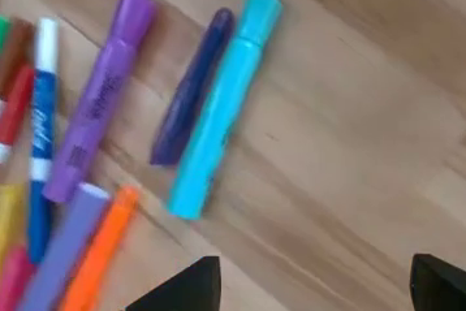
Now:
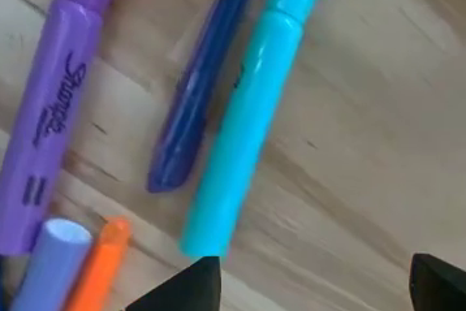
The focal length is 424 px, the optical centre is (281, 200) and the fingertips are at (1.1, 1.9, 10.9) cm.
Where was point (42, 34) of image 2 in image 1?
[97, 58]
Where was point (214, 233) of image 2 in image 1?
[190, 199]
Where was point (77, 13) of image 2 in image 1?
[119, 44]
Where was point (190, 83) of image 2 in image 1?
[183, 90]
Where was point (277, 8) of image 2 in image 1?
[241, 36]
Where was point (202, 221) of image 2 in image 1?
[182, 189]
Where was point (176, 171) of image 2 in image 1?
[170, 152]
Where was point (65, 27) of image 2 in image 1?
[109, 52]
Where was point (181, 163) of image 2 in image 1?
[174, 146]
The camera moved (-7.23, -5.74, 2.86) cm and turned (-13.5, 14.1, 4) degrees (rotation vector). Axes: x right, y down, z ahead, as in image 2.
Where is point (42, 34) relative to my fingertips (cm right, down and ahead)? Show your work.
Same point in image 1: (97, 58)
Lens distortion: small
Corrected for the turn = (97, 58) rotated by (13.5, -14.1, -4) degrees = (-99, -81)
Disparity in x = -99 - 42 = -141 px
Pixels from centre = -99 - 281 = -380 px
Depth = (focal length × move right - pixels from centre × move ahead) / disparity = (424 × (-7.23) - (-380) × 2.86) / (-141) = (-3065.52 - (-1086.8)) / (-141) = -1978.72 / (-141) = 14.0 cm
Right of the camera = (x - centre x) × depth / focal length = (42 - 281) × 14.0 / 424 = -7.9 cm
Down from the camera = (y - centre y) × depth / focal length = (34 - 200) × 14.0 / 424 = -5.5 cm
From the fingertips = (right, down, depth) - fingertips = (-7.9, -5.5, 14.0) - (1.1, 1.9, 10.9) = (-9.0, -7.4, 3.1) cm
Would the fingertips close on that exact spot? no
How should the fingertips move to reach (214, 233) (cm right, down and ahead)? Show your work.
Same point in image 1: (190, 199)
Lens distortion: small
Corrected for the turn = (190, 199) rotated by (13.5, -14.1, -4) degrees = (64, 103)
Disparity in x = 64 - 214 = -150 px
Pixels from centre = 64 - 281 = -217 px
Depth = (focal length × move right - pixels from centre × move ahead) / disparity = (424 × (-7.23) - (-217) × 2.86) / (-150) = (-3065.52 - (-620.62)) / (-150) = -2444.9 / (-150) = 16.3 cm
Right of the camera = (x - centre x) × depth / focal length = (214 - 281) × 16.3 / 424 = -2.6 cm
Down from the camera = (y - centre y) × depth / focal length = (233 - 200) × 16.3 / 424 = 1.3 cm
From the fingertips = (right, down, depth) - fingertips = (-2.6, 1.3, 16.3) - (1.1, 1.9, 10.9) = (-3.7, -0.6, 5.4) cm
Would the fingertips close on that exact spot? no
